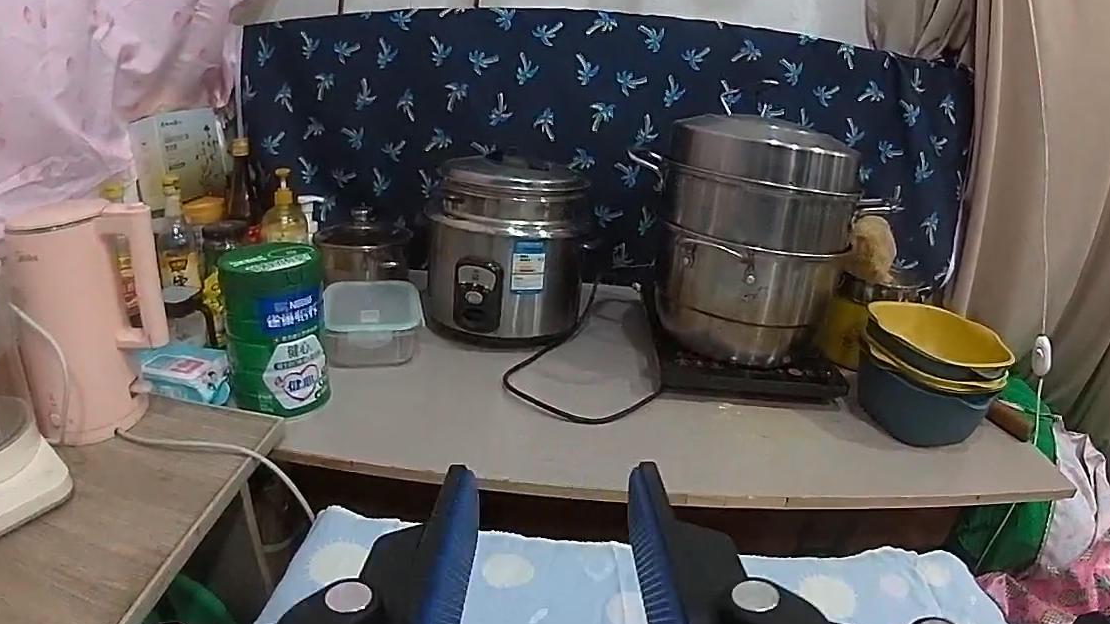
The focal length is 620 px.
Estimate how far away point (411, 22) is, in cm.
100.8
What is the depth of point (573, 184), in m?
0.89
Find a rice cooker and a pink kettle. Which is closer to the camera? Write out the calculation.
Rice cooker: pixel (508, 261), depth ≈ 85.5 cm
Pink kettle: pixel (80, 321), depth ≈ 48.7 cm
Comparison: 48.7 < 85.5
Closer to the camera: pink kettle
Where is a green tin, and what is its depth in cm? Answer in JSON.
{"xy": [275, 329], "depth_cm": 63.6}
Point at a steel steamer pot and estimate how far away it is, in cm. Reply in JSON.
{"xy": [760, 240], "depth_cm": 74.6}
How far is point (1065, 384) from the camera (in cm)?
101.4
